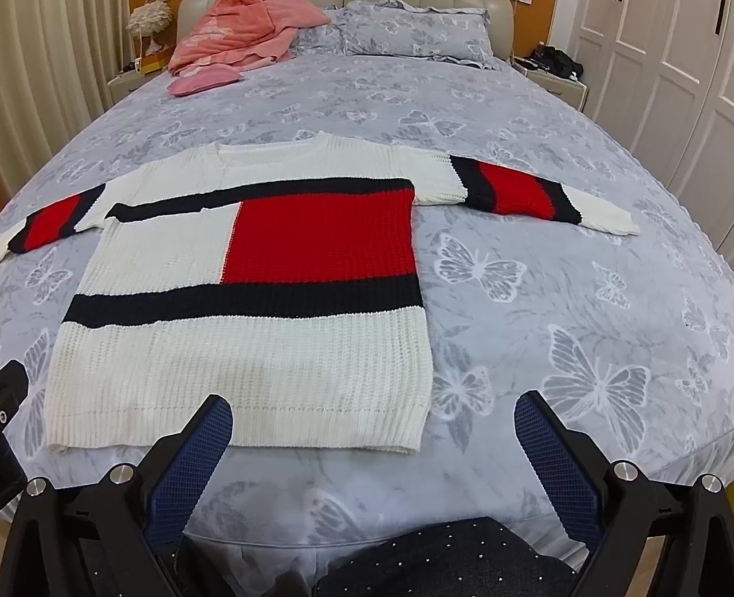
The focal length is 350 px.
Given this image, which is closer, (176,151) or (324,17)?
(176,151)

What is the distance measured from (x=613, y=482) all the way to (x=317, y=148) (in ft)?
2.10

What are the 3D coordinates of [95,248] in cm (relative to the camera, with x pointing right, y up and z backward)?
(-40.3, 7.6, -41.5)

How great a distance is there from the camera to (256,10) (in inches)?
43.48

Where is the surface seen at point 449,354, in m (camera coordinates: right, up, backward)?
(0.078, -0.052, -0.328)

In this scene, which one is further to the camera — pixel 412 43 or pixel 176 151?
pixel 412 43

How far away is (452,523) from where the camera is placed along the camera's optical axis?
0.725 feet

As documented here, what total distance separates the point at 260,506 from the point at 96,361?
0.24 meters

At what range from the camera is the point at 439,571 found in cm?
17.3

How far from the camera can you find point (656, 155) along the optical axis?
1.23 m

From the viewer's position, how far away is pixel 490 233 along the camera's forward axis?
0.46m

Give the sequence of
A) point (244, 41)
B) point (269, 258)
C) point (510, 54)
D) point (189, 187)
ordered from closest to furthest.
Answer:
point (269, 258) → point (189, 187) → point (244, 41) → point (510, 54)

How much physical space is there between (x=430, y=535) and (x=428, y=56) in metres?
1.58

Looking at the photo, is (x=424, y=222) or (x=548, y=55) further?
(x=548, y=55)

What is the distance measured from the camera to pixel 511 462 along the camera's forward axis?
25.5 centimetres

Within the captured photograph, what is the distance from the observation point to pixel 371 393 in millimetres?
297

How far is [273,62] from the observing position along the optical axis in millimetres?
1121

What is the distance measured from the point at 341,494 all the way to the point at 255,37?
1.55m

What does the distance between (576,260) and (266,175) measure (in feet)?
1.58

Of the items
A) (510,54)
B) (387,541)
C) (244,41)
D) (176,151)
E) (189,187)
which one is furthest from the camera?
(510,54)

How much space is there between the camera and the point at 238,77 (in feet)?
3.17

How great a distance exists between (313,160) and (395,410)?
446 mm

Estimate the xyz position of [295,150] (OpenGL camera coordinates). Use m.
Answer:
(-0.127, 0.263, -0.592)
